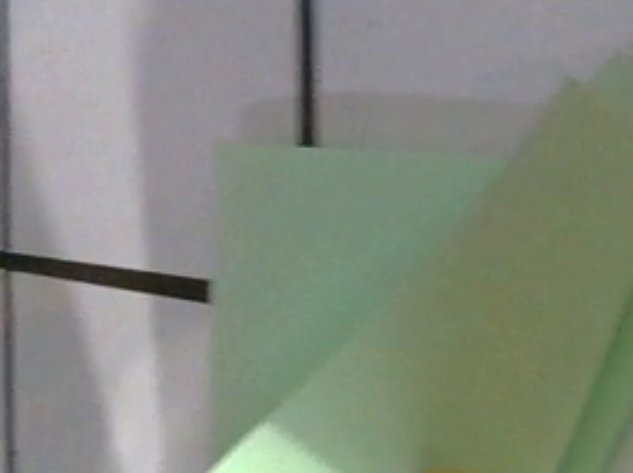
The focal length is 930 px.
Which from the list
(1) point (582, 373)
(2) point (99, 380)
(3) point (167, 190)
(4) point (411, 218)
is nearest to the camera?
(1) point (582, 373)

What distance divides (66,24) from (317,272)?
0.087 m

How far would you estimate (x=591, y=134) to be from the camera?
9.2cm

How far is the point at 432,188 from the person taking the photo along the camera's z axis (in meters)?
0.116

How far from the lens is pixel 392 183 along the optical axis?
0.397 feet

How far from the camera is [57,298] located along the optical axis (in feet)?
0.635

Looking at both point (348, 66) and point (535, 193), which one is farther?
point (348, 66)

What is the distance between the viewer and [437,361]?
0.328 feet

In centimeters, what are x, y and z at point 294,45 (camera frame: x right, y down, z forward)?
(-0.3, -2.8, 13.6)

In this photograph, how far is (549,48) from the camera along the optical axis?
4.07 inches

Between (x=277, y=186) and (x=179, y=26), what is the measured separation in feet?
0.122

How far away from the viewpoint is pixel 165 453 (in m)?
0.167

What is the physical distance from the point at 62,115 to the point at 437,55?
3.86 inches

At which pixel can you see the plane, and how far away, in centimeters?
(470, 319), 9.8 centimeters

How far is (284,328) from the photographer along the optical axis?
0.447 ft

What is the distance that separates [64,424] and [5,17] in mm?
88

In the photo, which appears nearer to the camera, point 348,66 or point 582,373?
point 582,373

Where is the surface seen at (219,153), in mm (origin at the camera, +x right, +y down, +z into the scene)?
(-15, -14, 151)
